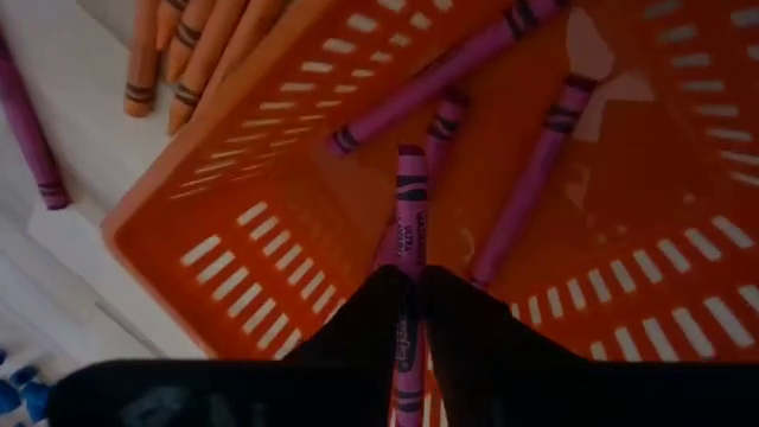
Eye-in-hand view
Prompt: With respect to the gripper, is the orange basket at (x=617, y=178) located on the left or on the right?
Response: For the orange basket at (x=617, y=178), it's right.

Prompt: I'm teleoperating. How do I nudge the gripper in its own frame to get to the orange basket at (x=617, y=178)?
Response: In the end effector's own frame, reaching the orange basket at (x=617, y=178) takes a move of 61 millimetres to the right, 27 millimetres up and 17 millimetres forward.

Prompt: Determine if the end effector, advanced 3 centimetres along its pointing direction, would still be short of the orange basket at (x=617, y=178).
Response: no

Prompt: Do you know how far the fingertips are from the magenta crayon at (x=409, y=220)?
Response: The fingertips are 23 millimetres from the magenta crayon at (x=409, y=220).

